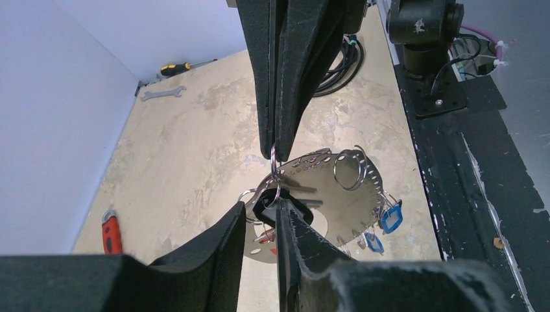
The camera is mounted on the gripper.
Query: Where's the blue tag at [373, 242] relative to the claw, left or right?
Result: Right
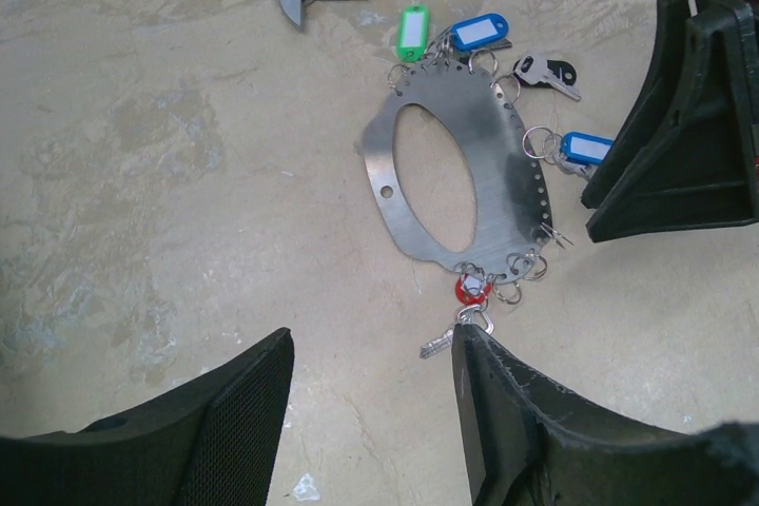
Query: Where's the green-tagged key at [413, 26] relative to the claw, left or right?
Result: Right
